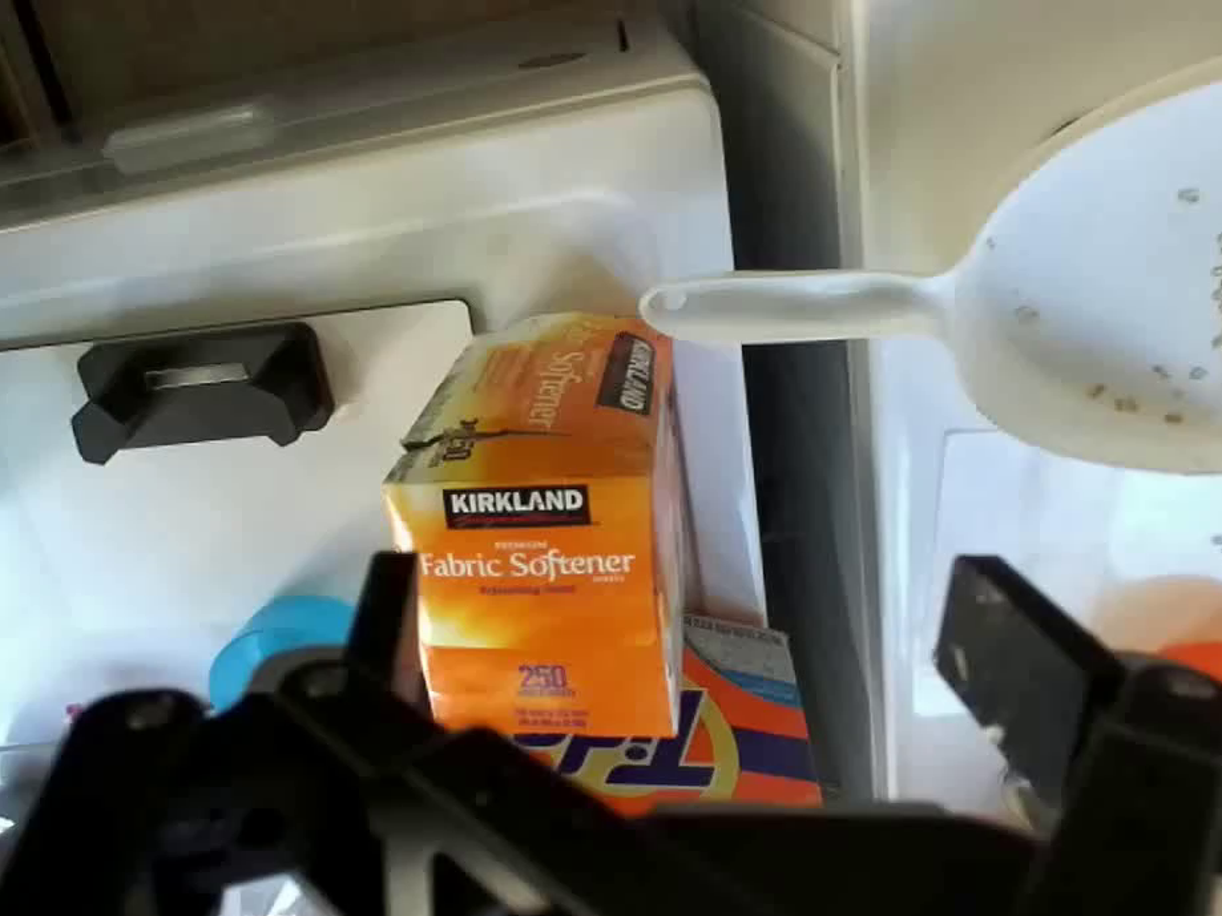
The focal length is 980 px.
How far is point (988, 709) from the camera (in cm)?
14.5
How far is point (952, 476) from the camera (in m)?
0.546
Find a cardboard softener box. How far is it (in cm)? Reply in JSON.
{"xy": [540, 536], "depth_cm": 37.4}
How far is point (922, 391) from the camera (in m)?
0.522
